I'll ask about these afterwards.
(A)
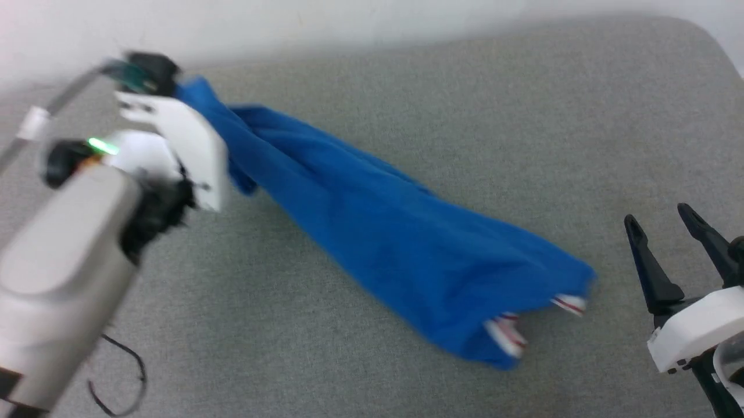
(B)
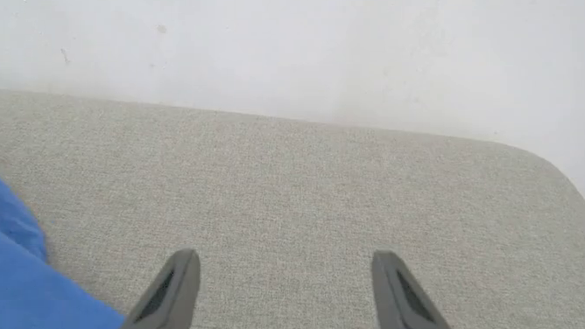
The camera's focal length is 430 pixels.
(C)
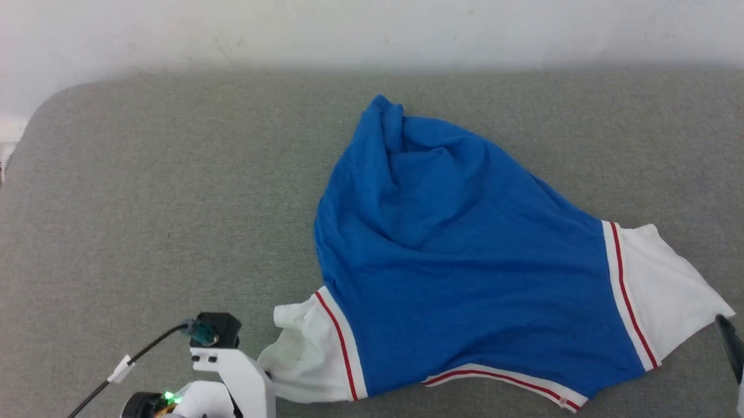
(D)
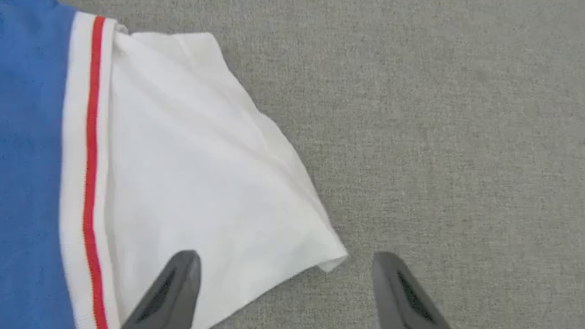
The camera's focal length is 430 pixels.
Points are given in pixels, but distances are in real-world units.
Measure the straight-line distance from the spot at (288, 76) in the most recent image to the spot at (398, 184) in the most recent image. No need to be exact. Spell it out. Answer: eight centimetres
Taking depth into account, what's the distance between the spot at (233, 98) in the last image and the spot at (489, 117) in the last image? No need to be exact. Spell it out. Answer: fourteen centimetres
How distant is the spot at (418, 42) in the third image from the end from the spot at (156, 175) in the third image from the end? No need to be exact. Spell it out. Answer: thirty-four centimetres
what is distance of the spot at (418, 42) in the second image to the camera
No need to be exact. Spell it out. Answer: fifty-two centimetres
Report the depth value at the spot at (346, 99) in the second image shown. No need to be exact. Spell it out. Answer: fifty-six centimetres
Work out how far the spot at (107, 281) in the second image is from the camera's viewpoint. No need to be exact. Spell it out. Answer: twenty-six centimetres
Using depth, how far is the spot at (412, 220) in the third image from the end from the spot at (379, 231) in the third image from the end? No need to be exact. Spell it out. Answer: three centimetres
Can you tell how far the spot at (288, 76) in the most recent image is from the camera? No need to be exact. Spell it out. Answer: twenty-three centimetres
